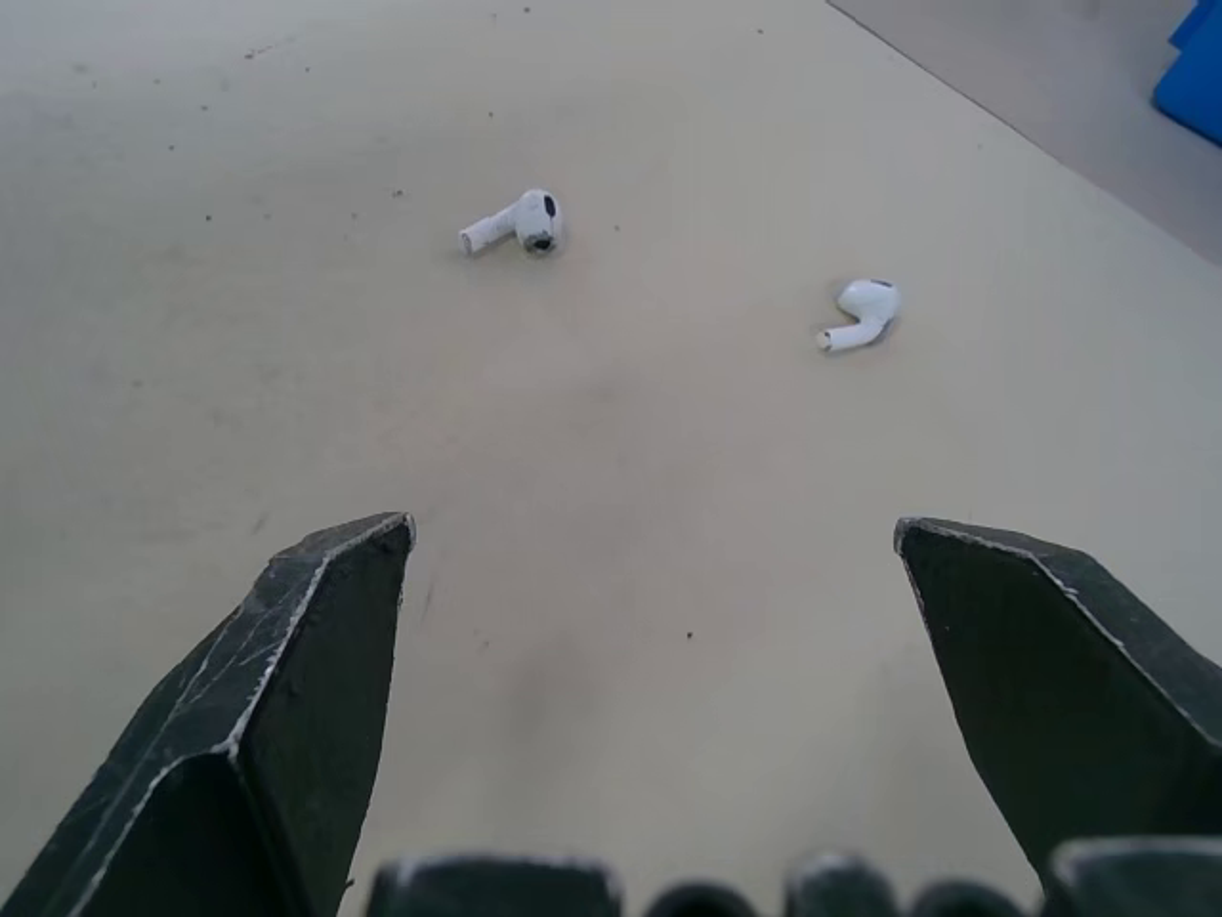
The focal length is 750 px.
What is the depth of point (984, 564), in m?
0.08
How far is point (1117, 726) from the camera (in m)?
0.06
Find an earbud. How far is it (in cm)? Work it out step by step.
Position in the image: (531, 214)
Edges: (480, 220), (562, 223)
Span in pixels = √((562 - 480)² + (223 - 220)²) = 82 px
True span ≈ 2.2 cm
Distance = focal length × true span / span in pixels = 750 × 2.2 / 82 = 20.1 cm
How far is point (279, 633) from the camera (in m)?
0.07
